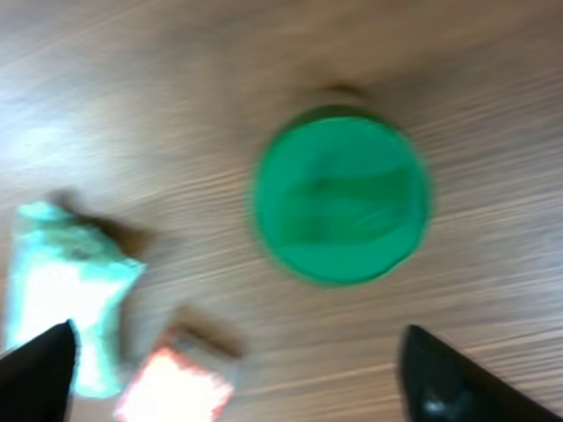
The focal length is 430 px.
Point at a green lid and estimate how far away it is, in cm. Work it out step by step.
Position in the image: (342, 191)
Edges: (272, 253), (409, 143)
Span in pixels = √((409 − 272)² + (253 − 143)²) = 176 px
Physical span ≈ 6.3 cm
Depth = focal length × physical span / span in pixels = 430 × 6.3 / 176 = 15.4 cm
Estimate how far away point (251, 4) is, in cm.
21.5
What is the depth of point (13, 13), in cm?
23.8
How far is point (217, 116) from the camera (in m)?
0.237
